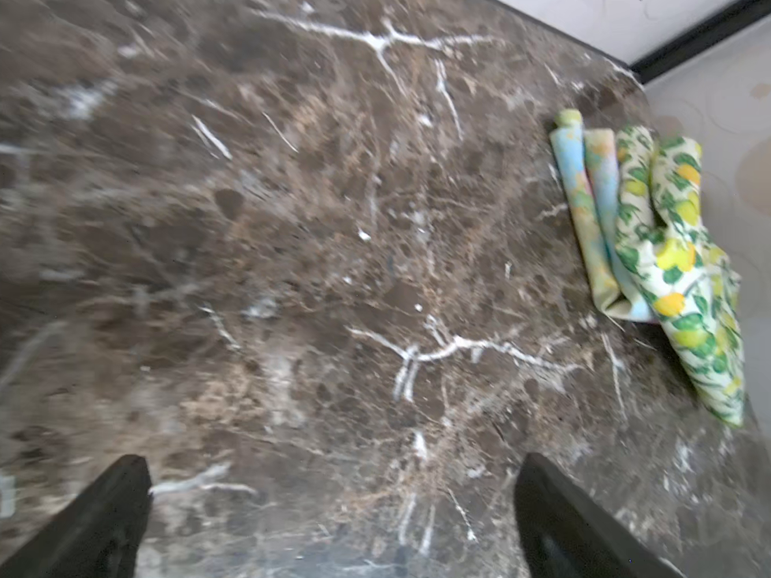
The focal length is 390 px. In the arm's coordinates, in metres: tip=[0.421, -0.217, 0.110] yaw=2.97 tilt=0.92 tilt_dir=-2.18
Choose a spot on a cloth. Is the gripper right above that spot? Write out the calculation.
Cloth: pixel (686, 280)
Going straight down, the gripper lands at: (220, 448)
Offset right in the image: about 0.343 m
Offset up in the image: about 0.100 m
Image right, in the arm's axes = (cos(yaw), sin(yaw)) = (cos(2.97), sin(2.97)) = (-0.985, 0.171)
Image up, in the arm's axes = (-sin(yaw), cos(yaw)) = (-0.171, -0.985)
Move = offset right * image right + offset up * image up = 0.343 * (-0.985, 0.171) + 0.100 * (-0.171, -0.985) = (-0.355, -0.040) m
New position = tip + move = (0.421, -0.217) + (-0.355, -0.040) = (0.066, -0.257) m
Distance to move = sqrt((-0.355)^2 + (-0.040)^2) = 0.357 m
Lined up (within 0.02 m)? 0.357 >= 0.02, so no
